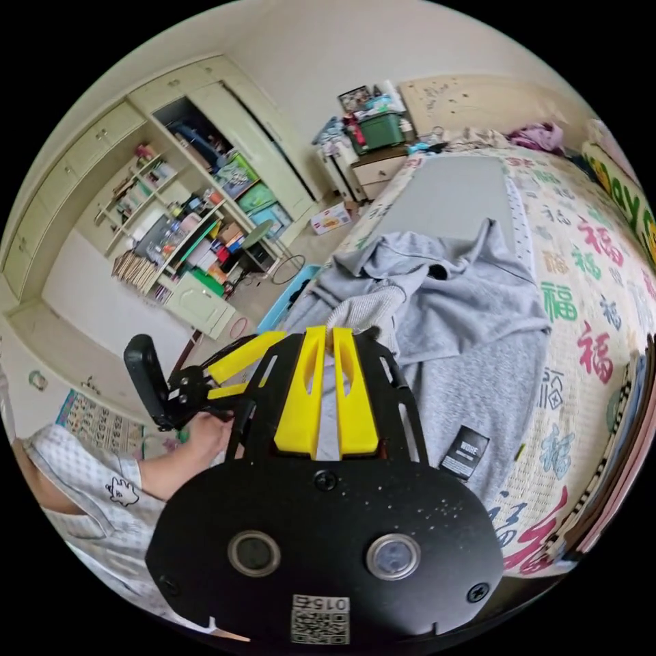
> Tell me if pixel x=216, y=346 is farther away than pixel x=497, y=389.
Yes.
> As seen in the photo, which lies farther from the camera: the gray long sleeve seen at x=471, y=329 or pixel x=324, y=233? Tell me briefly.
Pixel x=324, y=233, I'd say.
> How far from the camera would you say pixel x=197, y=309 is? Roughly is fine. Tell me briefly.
Maybe 195 cm.
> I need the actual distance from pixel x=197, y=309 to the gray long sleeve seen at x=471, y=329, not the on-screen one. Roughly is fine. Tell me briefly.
My estimate is 247 cm.
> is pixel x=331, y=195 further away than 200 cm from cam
Yes.
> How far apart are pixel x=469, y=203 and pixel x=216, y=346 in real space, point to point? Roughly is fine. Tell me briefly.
I'd say 265 cm.
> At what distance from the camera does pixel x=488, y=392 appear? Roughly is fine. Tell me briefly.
Roughly 27 cm.
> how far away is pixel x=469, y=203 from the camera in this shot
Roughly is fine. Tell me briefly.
52 cm or so.
